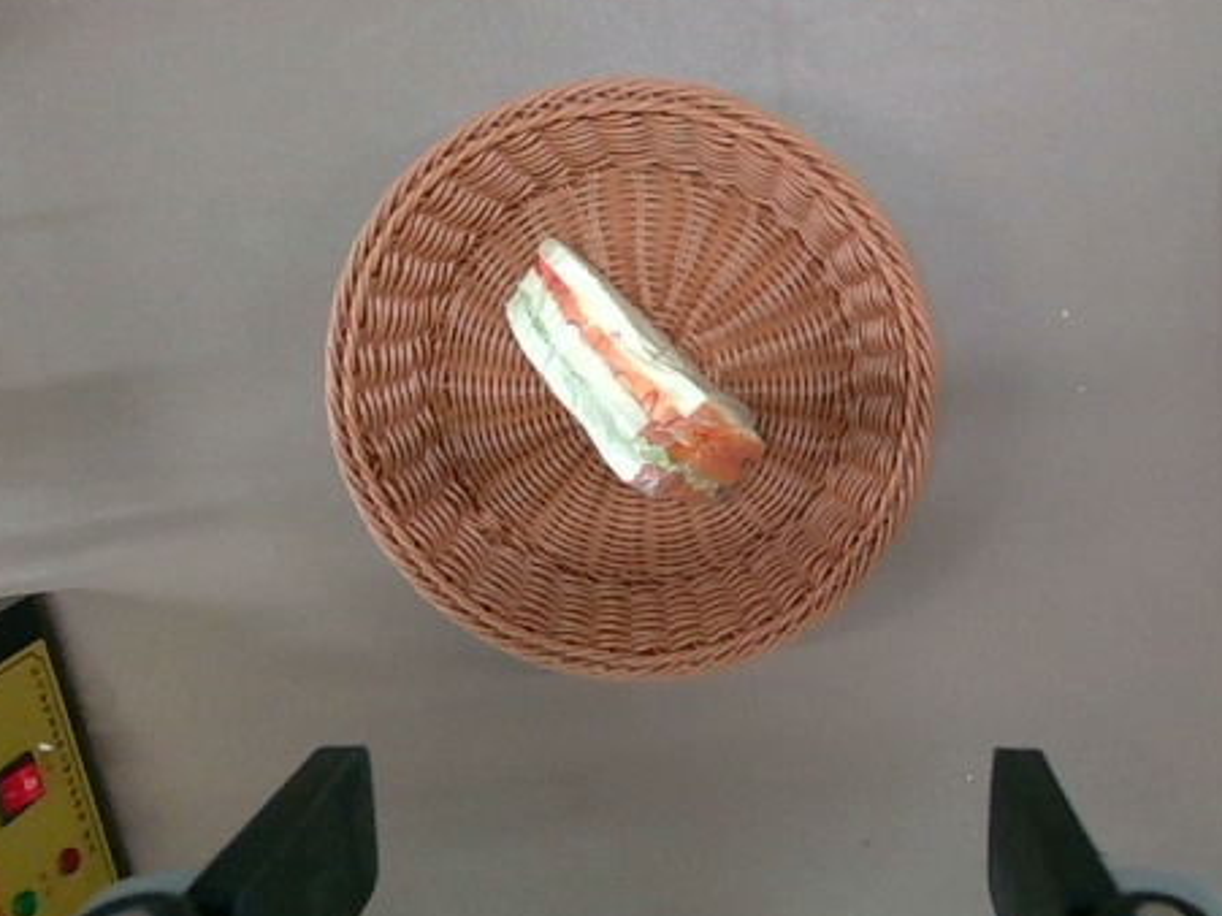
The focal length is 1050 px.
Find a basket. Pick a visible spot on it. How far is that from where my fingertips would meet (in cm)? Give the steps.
Where the fingertips would meet: at (690, 765), depth: about 16.3 cm
Basket: at (722, 223), depth: about 53.1 cm
Ahead = object depth - fingertip depth = 53.1 - 16.3 = 36.8 cm
Right of the fingertips: about -1.1 cm
Down from the fingertips: about -15.6 cm
Total distance = sqrt(ahead^2 + right^2 + down^2) = sqrt(36.8^2 + (-1.1)^2 + (-15.6)^2) = 40.0 cm
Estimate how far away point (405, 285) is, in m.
0.51
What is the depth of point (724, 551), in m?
0.57
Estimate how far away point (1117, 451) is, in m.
0.58
